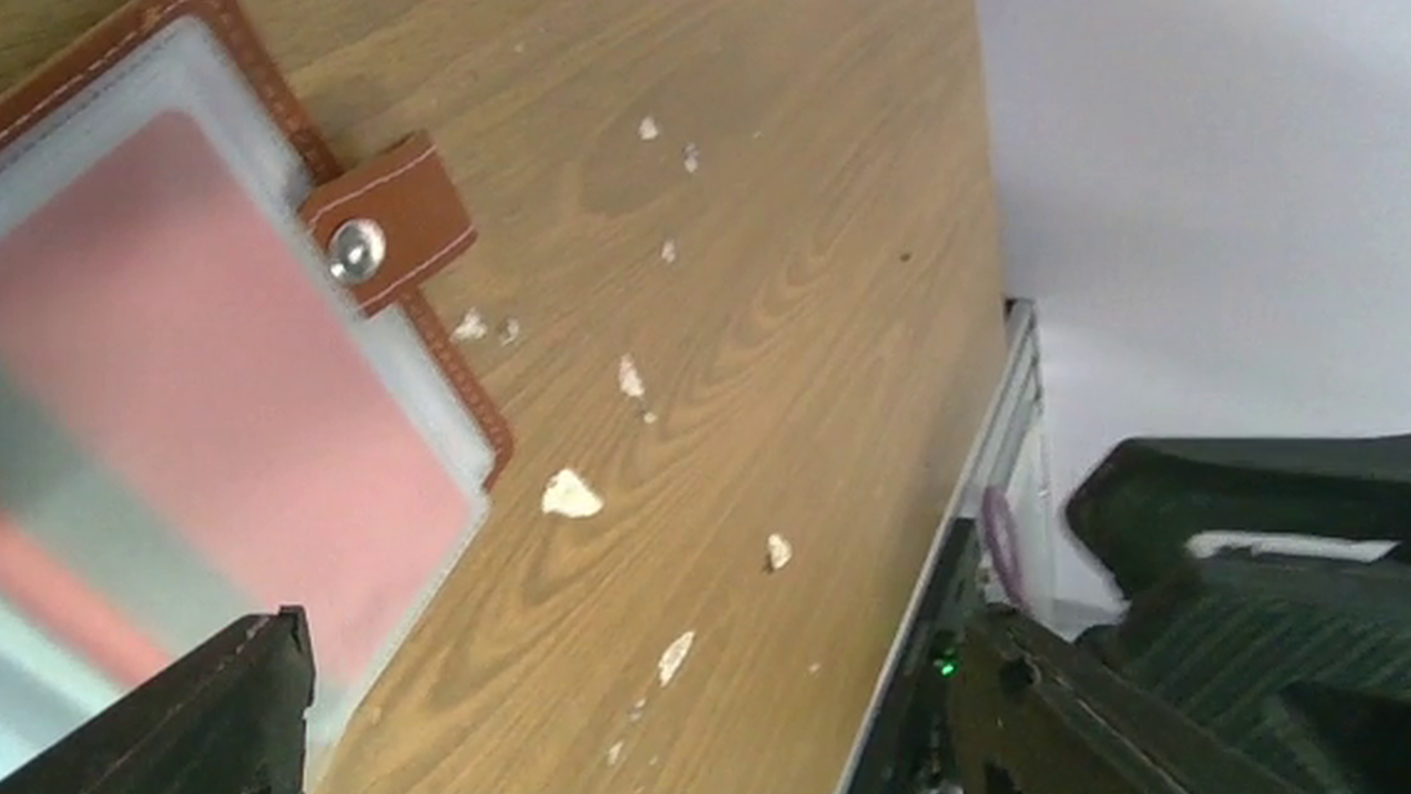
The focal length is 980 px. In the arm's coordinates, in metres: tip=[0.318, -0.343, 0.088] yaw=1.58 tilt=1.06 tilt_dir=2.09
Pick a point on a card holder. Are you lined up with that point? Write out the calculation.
Card holder: at (145, 369)
Spot straight below the gripper: (219, 576)
Gap right in the picture ≈ -0.011 m
Gap up in the picture ≈ 0.028 m
Picture right, in the arm's axes = (cos(yaw), sin(yaw)) = (cos(1.58), sin(1.58)) = (-0.009, 1.000)
Picture up, in the arm's axes = (-sin(yaw), cos(yaw)) = (-1.000, -0.009)
Move = gap right * picture right + gap up * picture up = -0.011 * (-0.009, 1.000) + 0.028 * (-1.000, -0.009) = (-0.028, -0.011) m
New position = tip + move = (0.318, -0.343) + (-0.028, -0.011) = (0.290, -0.354) m
Distance to move = sqrt((-0.028)^2 + (-0.011)^2) = 0.030 m
Lined up (within 0.02 m)? 0.030 >= 0.02, so no
